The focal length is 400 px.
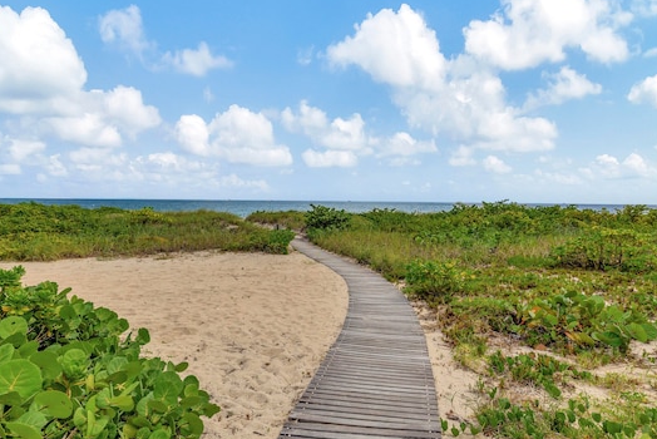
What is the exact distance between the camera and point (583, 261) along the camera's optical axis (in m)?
11.7

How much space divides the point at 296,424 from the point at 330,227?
17.8 meters

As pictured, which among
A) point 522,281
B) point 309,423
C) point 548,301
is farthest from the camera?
point 522,281

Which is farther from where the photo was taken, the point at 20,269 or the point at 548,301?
the point at 548,301

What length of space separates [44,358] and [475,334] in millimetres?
5981

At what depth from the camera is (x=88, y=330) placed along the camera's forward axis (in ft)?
11.3

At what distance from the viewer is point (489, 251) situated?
13544mm

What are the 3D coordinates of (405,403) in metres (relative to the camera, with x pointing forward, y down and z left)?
(4.38, 1.96, -0.82)

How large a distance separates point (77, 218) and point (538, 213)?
25.1m

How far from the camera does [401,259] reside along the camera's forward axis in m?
12.2

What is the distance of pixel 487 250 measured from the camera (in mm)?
13587

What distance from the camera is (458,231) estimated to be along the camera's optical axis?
1609cm

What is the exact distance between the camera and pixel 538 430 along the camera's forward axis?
12.4 feet

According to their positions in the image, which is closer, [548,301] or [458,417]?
[458,417]

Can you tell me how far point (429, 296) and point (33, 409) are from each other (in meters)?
7.77

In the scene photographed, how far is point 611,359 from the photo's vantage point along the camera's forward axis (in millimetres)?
5529

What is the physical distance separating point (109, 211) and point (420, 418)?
28.2m

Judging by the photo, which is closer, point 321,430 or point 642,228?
point 321,430

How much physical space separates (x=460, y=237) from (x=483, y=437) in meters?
11.9

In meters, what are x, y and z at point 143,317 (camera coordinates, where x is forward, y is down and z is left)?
(7.64, 1.88, 3.54)

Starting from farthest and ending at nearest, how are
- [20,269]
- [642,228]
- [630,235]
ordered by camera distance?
[642,228] > [630,235] > [20,269]

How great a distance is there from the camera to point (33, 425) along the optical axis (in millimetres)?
1668

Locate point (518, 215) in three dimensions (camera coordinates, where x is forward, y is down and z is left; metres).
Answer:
(19.90, -0.22, -9.39)
